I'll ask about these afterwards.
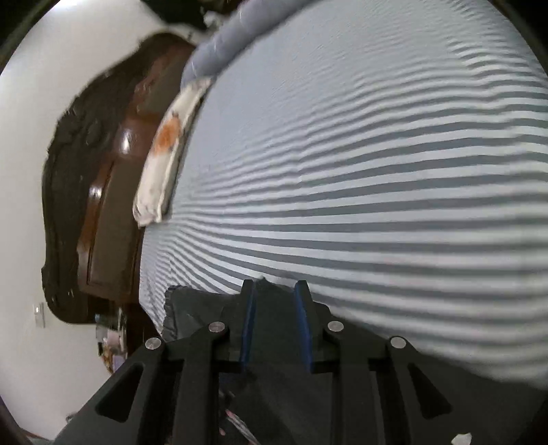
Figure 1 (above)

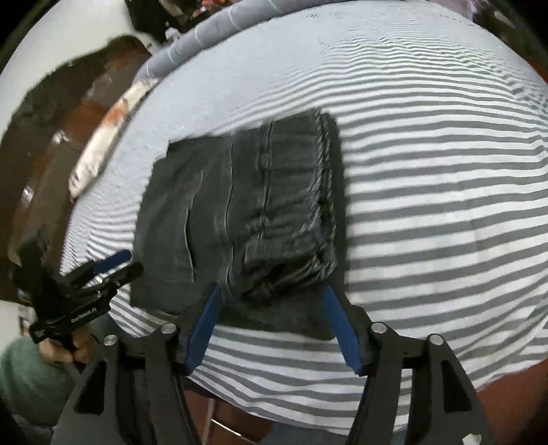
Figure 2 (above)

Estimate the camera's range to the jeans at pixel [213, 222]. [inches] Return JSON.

{"answer_in": 7.6}

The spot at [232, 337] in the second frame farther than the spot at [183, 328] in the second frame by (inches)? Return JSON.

{"answer_in": 4.7}

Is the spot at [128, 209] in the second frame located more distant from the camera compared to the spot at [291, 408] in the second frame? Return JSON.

{"answer": true}

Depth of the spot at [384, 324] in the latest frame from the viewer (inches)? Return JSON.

{"answer_in": 2.9}

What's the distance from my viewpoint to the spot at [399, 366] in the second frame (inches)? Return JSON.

{"answer_in": 2.0}

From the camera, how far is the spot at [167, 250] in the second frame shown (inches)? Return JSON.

{"answer_in": 8.6}

